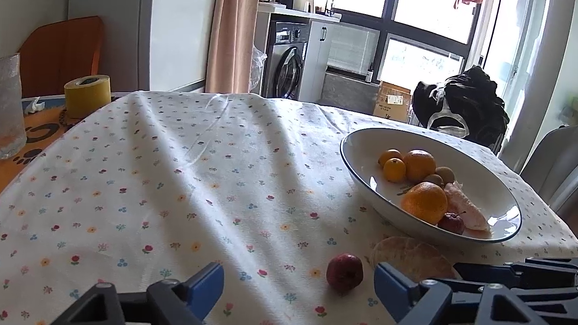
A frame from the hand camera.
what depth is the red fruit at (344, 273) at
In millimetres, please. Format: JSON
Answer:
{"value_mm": 186}
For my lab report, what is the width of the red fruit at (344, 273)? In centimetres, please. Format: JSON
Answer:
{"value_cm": 2.6}
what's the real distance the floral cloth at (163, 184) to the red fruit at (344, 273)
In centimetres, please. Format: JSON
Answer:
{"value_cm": 17.0}
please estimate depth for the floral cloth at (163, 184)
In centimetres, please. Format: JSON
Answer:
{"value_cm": 24.4}
